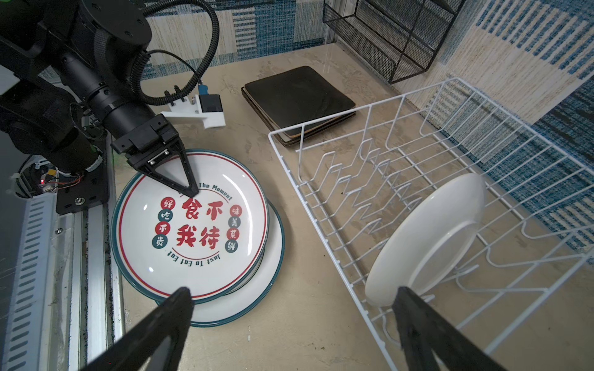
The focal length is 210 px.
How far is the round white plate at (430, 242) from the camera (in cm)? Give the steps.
Actual size ~ 17.4 cm
Opposite edges: (374, 304), (484, 182)
Size in pixels = sqrt((484 - 374)**2 + (304 - 182)**2) = 164 px
Distance from the camera = focal length * actual size / size in pixels = 210 * 17.4 / 164 = 22.3 cm
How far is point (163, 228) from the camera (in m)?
0.303
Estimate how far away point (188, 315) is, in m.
0.093
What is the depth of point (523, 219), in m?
0.412
